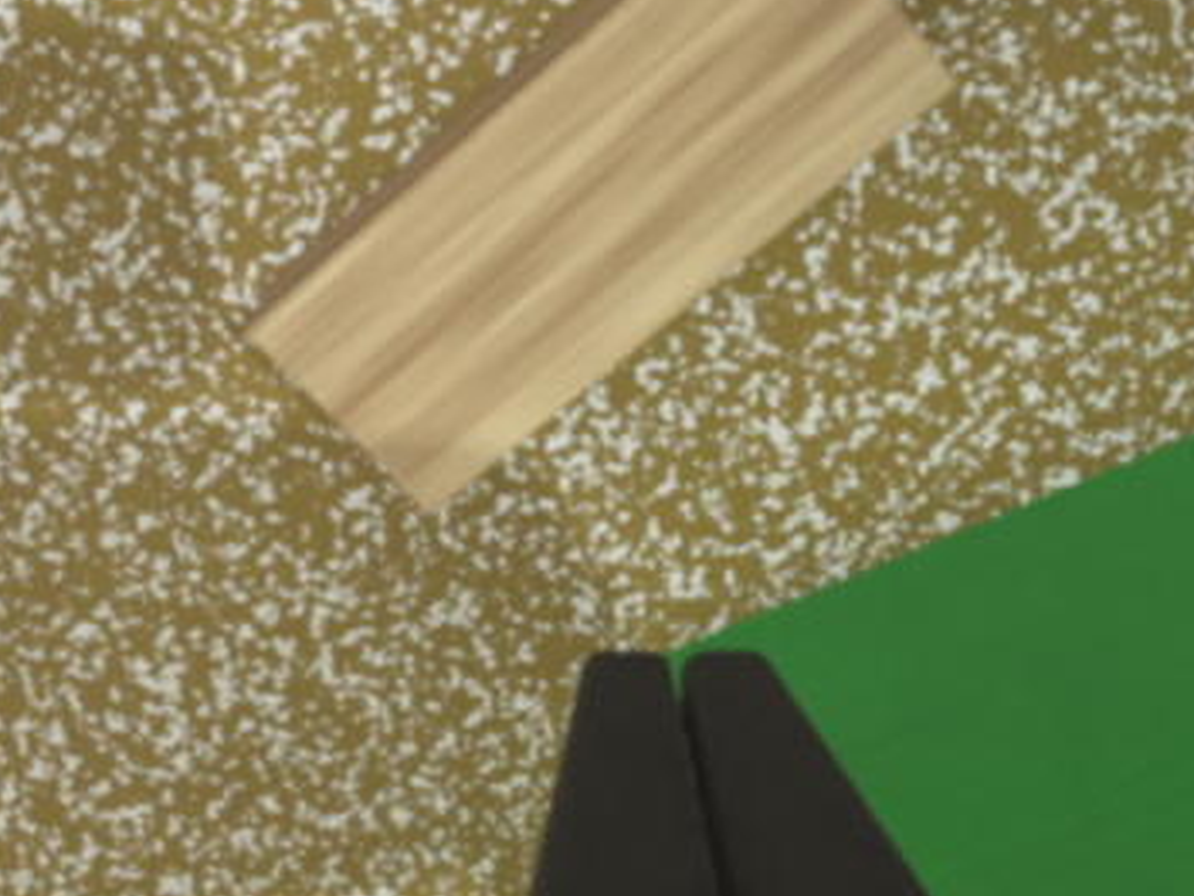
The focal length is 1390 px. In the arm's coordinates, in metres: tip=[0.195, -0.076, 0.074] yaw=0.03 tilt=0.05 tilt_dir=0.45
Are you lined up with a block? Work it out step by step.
Block: at (602, 184)
Going straight down, the gripper lands at: (580, 338)
Offset right in the picture ~ 0.003 m
Offset up in the picture ~ 0.017 m
Picture right, in the arm's axes = (cos(yaw), sin(yaw)) = (cos(0.03), sin(0.03)) = (1.000, 0.030)
Picture up, in the arm's axes = (-sin(yaw), cos(yaw)) = (-0.030, 1.000)
Move = offset right * picture right + offset up * picture up = 0.003 * (1.000, 0.030) + 0.017 * (-0.030, 1.000) = (0.002, 0.017) m
Goal = tip + move = (0.195, -0.076) + (0.002, 0.017) = (0.197, -0.059) m
Distance to move = sqrt(0.002**2 + 0.017**2) = 0.017 m
Lined up (within 0.02 m)? 0.017 < 0.02, so yes
